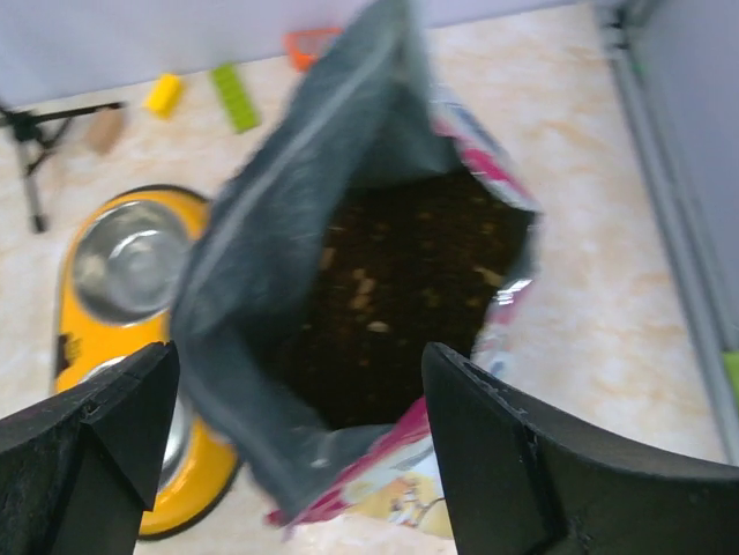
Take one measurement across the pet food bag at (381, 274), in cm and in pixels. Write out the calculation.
Actual span ≈ 13.3 cm
Edge pixels: (211, 216), (509, 319)
Span in the image = √((509 − 211)² + (319 − 216)²) = 315 px
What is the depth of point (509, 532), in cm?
8.5
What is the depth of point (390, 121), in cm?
30.2
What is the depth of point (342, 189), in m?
0.294
